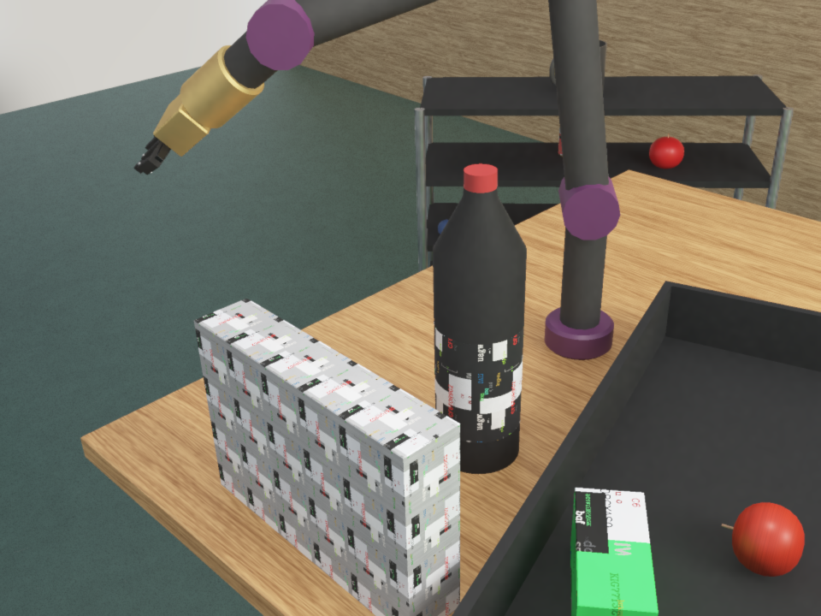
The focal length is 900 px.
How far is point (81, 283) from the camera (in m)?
2.92
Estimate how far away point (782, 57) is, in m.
3.02
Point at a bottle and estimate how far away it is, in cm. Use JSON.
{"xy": [480, 323], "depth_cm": 83.4}
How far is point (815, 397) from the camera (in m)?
1.02
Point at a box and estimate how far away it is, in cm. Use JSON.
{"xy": [335, 460], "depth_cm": 71.8}
